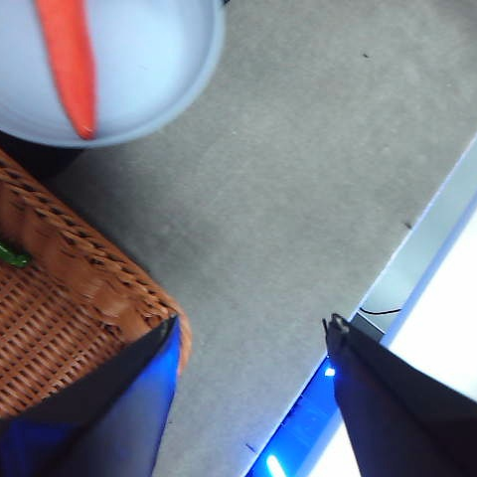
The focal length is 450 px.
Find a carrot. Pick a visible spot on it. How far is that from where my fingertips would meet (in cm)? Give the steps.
Where the fingertips would meet: pixel (254, 330), depth ~ 13.3 cm
Carrot: pixel (63, 17), depth ~ 34.3 cm
Ahead = object depth - fingertip depth = 34.3 - 13.3 = 21.0 cm
Right of the fingertips ~ -14.5 cm
Down from the fingertips ~ -19.5 cm
Distance = sqrt(ahead**2 + right**2 + down**2) = sqrt(21.0**2 + (-14.5)**2 + (-19.5)**2) = 32.1 cm
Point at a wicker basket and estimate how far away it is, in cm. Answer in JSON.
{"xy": [16, 333], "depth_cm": 31.1}
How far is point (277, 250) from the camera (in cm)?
36.4
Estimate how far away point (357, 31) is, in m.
0.425
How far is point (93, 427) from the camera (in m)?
0.056
